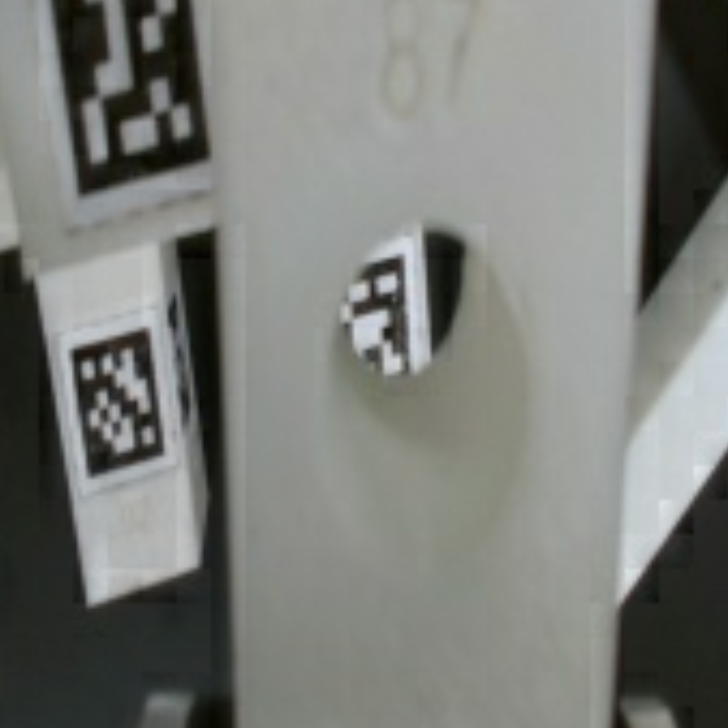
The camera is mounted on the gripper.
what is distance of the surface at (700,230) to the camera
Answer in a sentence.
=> The range from the camera to the surface at (700,230) is 207 millimetres.
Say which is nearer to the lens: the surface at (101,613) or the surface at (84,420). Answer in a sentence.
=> In this photo, of the surface at (101,613) and the surface at (84,420), the one closer to the camera is the surface at (84,420).
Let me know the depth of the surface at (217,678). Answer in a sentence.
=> The range from the camera to the surface at (217,678) is 222 millimetres.
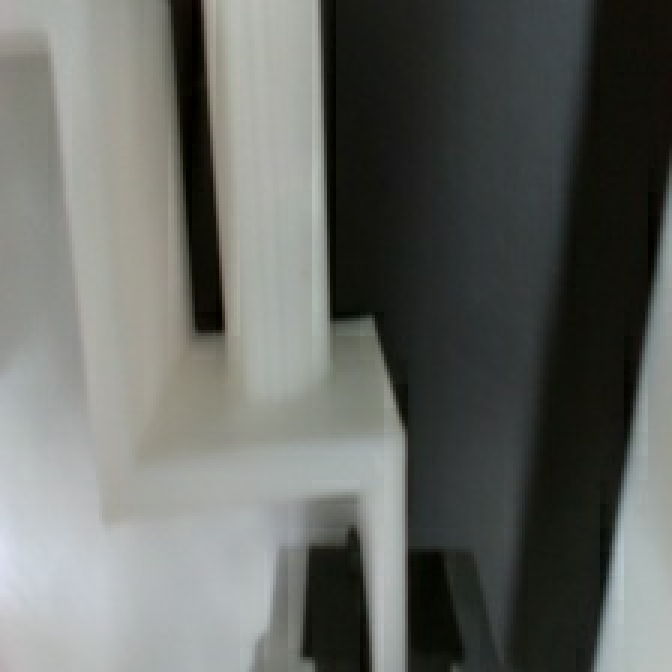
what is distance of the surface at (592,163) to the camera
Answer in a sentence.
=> The range from the camera to the surface at (592,163) is 88 millimetres.
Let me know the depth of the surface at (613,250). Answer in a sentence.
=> The range from the camera to the surface at (613,250) is 91 millimetres.
